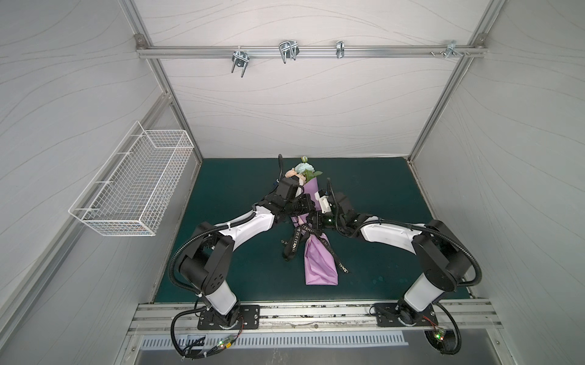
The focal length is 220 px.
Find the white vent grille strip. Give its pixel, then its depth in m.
(150, 341), 0.709 m
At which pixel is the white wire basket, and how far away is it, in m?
(130, 194), 0.694 m
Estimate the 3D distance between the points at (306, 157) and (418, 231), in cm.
72.7
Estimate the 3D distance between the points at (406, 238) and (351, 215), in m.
0.216
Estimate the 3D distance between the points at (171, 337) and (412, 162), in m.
1.338
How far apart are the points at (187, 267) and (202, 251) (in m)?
0.046
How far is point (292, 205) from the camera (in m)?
0.754
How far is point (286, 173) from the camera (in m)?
1.119
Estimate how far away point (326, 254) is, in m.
0.858
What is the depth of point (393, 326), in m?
0.754
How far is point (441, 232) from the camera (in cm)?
49.7
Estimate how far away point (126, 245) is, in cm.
72.6
